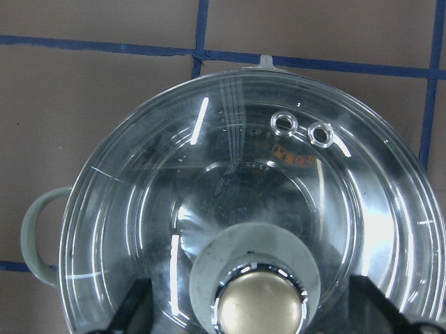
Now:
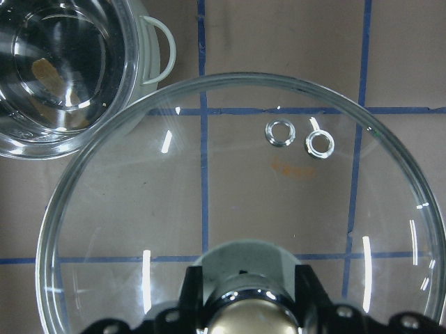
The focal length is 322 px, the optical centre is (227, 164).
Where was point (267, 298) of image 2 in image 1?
moved
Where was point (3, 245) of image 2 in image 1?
out of view
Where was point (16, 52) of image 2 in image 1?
[178, 214]
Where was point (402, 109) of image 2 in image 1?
out of view
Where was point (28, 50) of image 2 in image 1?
[194, 212]
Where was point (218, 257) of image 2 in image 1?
moved
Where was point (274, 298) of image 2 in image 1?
moved
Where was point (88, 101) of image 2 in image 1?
hidden
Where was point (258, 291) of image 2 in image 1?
moved
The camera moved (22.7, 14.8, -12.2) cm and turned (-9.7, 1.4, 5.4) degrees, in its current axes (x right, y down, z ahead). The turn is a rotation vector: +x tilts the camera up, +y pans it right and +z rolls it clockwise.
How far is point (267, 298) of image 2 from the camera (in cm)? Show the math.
Same point in image 1: it moved, so can't triangulate
Depth by eye: about 13.3 cm
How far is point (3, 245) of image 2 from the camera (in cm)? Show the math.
Same point in image 1: out of view, so can't triangulate
Depth by eye: about 51.8 cm
